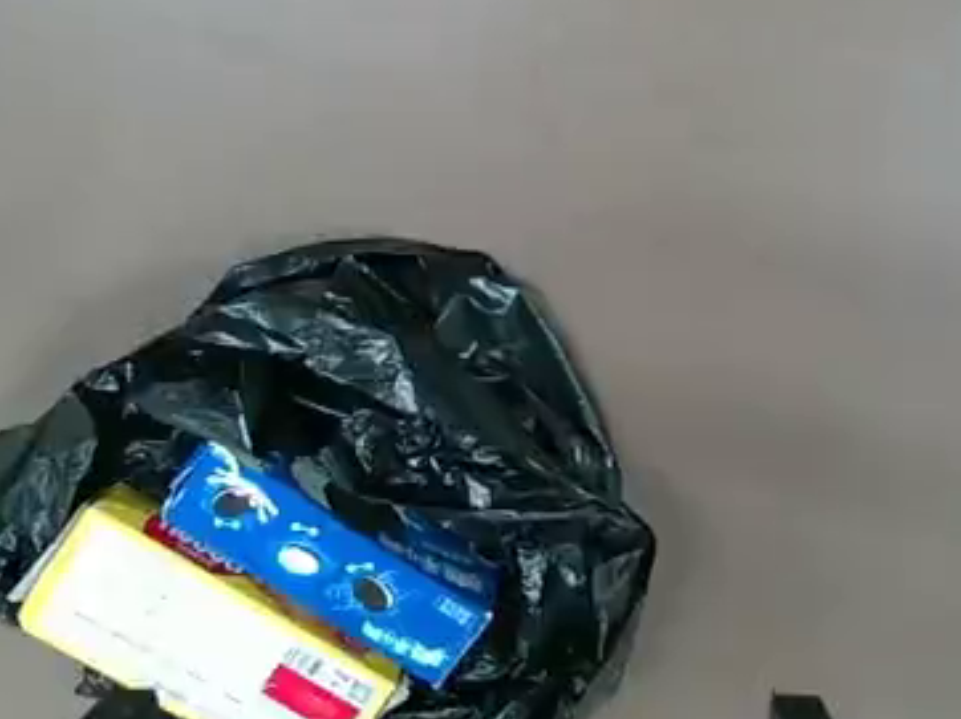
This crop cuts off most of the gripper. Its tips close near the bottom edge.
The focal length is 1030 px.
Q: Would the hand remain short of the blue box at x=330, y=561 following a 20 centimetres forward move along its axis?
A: yep
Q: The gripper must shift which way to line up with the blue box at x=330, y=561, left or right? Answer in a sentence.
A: Relative to my fingers, the blue box at x=330, y=561 is on my left.
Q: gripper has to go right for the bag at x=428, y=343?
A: nope
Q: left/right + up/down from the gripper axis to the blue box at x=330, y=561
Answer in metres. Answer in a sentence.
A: To center the blue box at x=330, y=561 on the tool axis, the gripper moves 0.100 metres to the left and 0.096 metres down.
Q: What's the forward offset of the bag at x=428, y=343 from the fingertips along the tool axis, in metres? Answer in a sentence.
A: Looking down the gripper's axis, the fingertips are behind the bag at x=428, y=343 by 0.332 metres.
